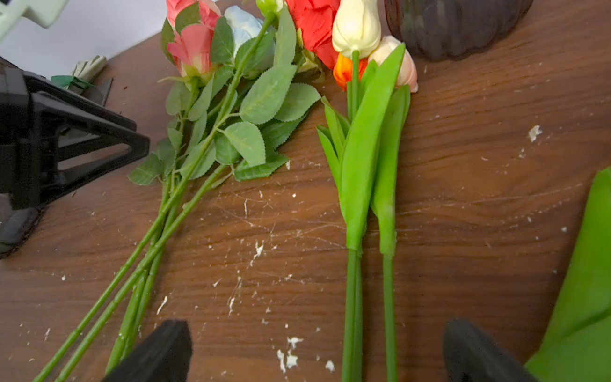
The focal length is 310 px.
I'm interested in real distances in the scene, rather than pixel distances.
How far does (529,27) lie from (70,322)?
17.58 inches

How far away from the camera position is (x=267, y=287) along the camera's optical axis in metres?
0.22

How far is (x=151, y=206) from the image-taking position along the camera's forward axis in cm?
32.8

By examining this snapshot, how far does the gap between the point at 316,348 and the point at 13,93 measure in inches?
9.06

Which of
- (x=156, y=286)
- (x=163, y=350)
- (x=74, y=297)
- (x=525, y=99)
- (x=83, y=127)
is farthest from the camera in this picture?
(x=74, y=297)

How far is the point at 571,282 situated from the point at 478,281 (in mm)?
37

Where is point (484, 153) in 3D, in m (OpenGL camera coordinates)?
(0.109, 0.022, -0.192)

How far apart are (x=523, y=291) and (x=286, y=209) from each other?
15.0 cm

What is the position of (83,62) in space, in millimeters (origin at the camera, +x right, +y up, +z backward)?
(-489, 266, -664)

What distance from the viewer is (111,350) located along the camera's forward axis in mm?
262

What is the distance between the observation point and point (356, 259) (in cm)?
18.3

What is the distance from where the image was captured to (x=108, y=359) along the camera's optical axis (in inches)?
10.22

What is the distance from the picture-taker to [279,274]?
0.22m

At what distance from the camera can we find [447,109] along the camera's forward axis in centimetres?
21.7

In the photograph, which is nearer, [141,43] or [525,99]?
[525,99]

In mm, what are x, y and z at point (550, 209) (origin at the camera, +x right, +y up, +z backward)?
(125, -8, -164)

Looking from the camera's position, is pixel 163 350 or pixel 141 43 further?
pixel 141 43

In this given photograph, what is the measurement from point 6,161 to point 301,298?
0.19m

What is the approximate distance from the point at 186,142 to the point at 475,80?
276 millimetres

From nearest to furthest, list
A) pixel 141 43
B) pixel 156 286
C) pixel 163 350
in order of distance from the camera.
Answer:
pixel 163 350 < pixel 156 286 < pixel 141 43

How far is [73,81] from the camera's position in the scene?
572 millimetres

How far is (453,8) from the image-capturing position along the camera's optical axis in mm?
195
